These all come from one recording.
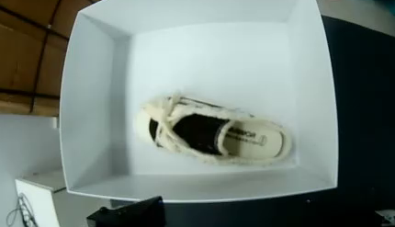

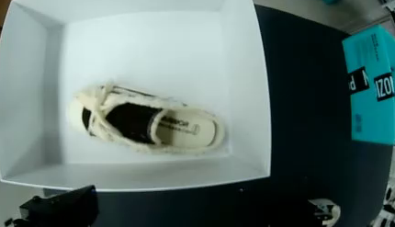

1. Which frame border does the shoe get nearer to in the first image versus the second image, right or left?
right
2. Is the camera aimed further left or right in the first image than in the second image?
left
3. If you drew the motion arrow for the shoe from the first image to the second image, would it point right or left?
left
